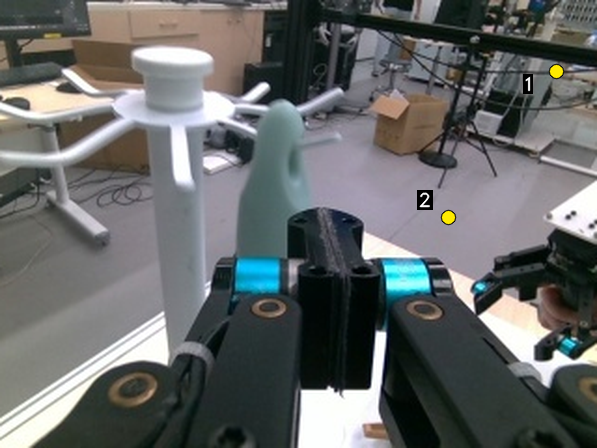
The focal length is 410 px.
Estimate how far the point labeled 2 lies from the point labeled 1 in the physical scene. 1.95 m
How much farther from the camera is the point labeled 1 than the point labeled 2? 0.96 m
